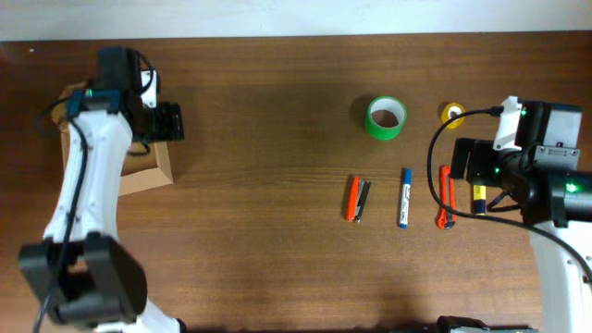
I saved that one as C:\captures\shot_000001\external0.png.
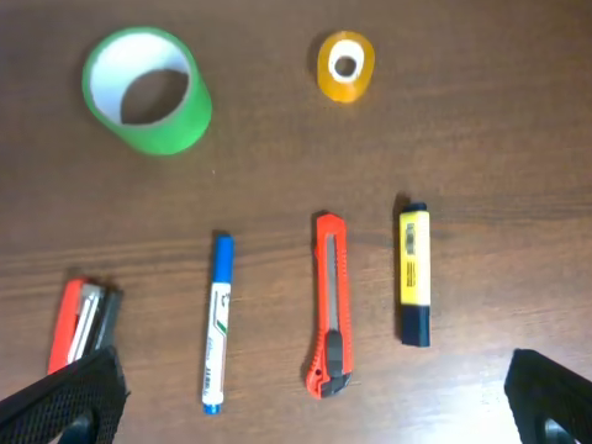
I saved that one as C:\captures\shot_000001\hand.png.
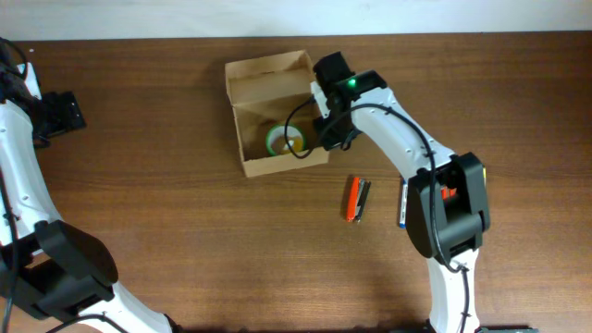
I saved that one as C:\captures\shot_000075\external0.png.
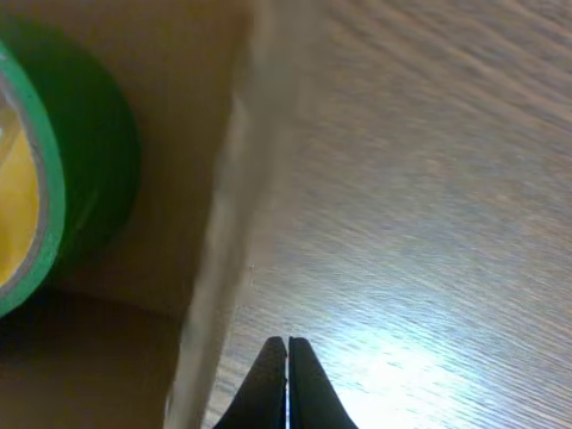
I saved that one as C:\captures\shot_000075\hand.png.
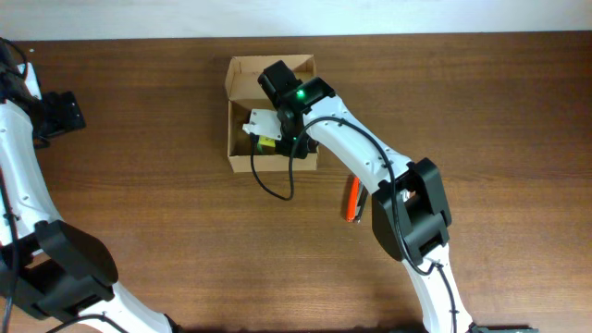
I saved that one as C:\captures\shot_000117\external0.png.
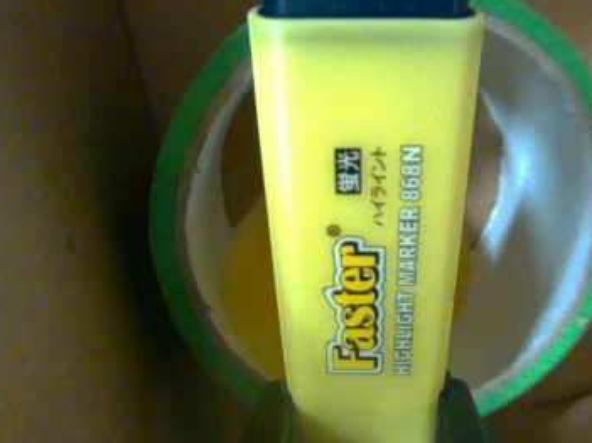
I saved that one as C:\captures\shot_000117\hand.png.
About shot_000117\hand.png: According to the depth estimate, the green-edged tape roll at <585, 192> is 11.2 cm from the camera.
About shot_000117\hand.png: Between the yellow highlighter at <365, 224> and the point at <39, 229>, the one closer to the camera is the yellow highlighter at <365, 224>.
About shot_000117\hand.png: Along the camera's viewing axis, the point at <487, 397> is 11.6 cm out.
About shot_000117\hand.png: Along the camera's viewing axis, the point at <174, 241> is 11.1 cm out.
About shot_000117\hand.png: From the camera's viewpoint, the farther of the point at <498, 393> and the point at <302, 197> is the point at <498, 393>.
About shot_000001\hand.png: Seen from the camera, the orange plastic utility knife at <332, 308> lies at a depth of 32.8 cm.
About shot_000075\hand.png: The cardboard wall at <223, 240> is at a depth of 14.9 cm.
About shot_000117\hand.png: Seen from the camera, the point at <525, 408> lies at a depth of 17.1 cm.
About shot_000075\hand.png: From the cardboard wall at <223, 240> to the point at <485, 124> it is 10.6 cm.
